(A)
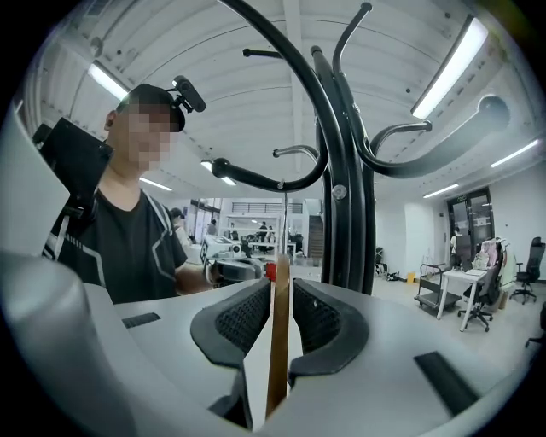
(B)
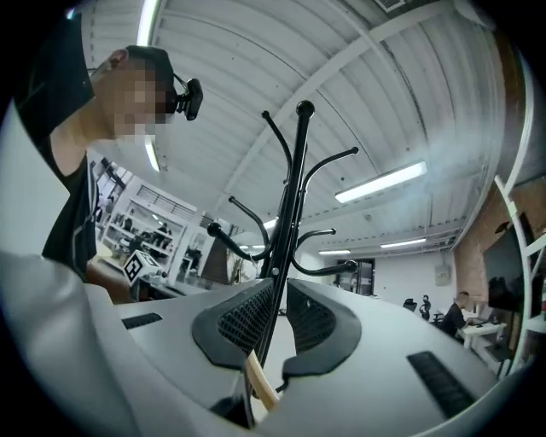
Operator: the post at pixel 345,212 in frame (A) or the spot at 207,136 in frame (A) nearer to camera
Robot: the post at pixel 345,212 in frame (A)
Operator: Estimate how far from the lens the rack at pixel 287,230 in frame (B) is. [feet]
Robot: 0.8 ft
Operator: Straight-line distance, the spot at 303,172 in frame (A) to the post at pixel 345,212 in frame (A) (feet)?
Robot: 10.2 ft
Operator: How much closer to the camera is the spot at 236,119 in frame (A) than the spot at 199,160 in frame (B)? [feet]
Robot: 2.1 ft
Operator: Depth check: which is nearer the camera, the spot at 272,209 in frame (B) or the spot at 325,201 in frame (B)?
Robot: the spot at 325,201 in frame (B)
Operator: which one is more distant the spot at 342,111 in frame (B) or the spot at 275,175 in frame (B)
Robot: the spot at 275,175 in frame (B)
